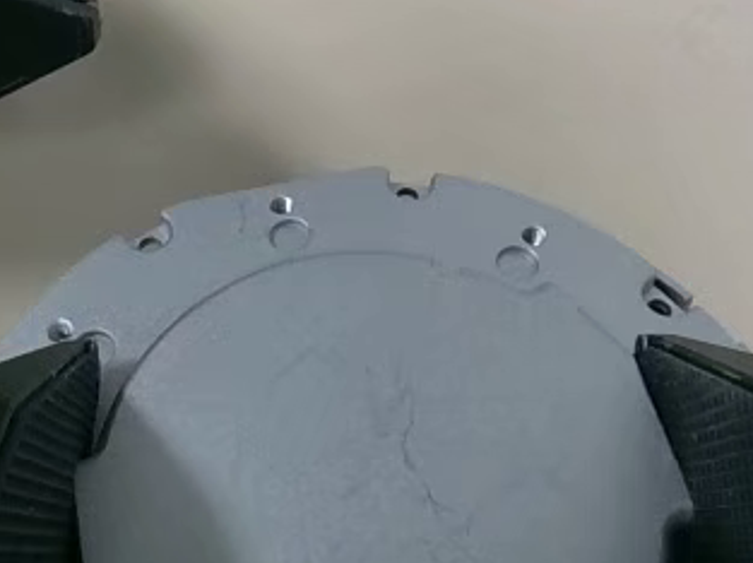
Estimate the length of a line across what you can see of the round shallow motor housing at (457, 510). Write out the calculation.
True span: about 5.3 cm
Edge pixels: (106, 423), (662, 562)
Span in the image = sqrt((662 - 106)^2 + (562 - 423)^2) = 573 px
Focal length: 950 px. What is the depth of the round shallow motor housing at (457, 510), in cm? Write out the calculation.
Depth = focal length * true span / span in the image = 950 * 5.3 / 573 = 8.8 cm
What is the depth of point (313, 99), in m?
0.179
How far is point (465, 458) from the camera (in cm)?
9.1
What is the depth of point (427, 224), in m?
0.110
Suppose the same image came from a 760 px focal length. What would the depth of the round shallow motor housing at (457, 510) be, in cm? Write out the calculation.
Depth = focal length * true span / span in the image = 760 * 5.3 / 573 = 7.0 cm
